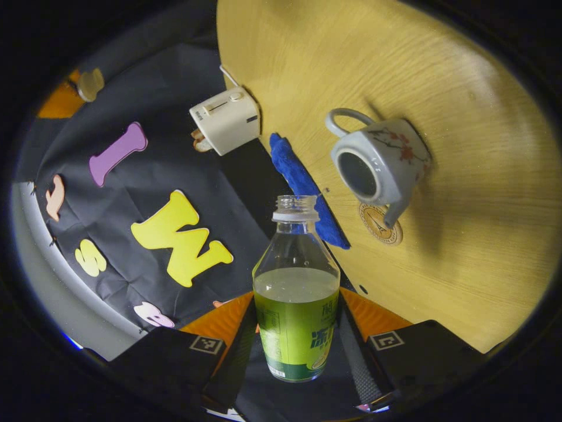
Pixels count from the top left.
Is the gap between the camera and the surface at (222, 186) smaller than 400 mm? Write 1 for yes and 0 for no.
0
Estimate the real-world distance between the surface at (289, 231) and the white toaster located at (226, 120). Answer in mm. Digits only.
355
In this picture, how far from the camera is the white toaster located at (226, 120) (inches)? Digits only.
13.5
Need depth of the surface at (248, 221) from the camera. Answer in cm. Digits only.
57.6
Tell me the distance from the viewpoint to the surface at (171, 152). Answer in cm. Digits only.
50.3
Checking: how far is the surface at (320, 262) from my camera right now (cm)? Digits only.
10.1
